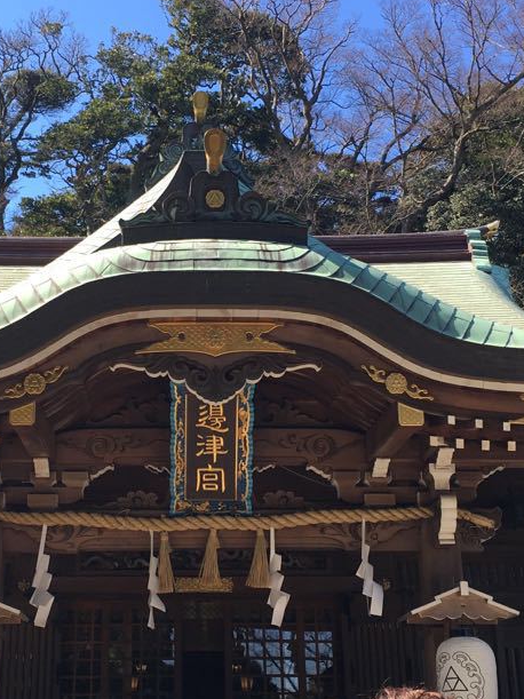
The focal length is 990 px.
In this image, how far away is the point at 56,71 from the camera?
34.6 metres

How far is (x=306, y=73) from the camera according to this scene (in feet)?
107

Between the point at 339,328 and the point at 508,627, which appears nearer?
the point at 339,328

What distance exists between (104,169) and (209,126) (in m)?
23.9

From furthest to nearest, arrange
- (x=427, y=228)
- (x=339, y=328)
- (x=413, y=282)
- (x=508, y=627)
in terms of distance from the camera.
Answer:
(x=427, y=228), (x=413, y=282), (x=508, y=627), (x=339, y=328)

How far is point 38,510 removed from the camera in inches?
284

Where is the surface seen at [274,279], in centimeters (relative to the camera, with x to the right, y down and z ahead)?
(7, -46, 658)

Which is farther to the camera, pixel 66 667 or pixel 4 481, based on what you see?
pixel 66 667

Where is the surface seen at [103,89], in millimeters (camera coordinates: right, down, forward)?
(-5175, -8485, 31939)

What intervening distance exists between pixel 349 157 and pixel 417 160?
7.32 feet

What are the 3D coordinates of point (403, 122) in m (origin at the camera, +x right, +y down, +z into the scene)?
(4.39, -7.10, 31.54)

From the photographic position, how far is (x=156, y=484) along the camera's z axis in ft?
26.9

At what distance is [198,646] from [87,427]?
9.28ft

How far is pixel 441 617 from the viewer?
22.6 ft

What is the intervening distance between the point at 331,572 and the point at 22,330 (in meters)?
3.91

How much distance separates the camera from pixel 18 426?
21.7 ft

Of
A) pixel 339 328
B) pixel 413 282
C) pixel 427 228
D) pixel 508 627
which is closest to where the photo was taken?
pixel 339 328

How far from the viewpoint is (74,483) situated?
23.9 feet

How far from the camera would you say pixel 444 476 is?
724cm

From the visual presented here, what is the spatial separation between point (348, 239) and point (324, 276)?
5890 millimetres

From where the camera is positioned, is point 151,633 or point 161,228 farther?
point 151,633

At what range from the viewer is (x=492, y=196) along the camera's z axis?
27.2 m

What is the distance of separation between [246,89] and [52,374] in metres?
26.9
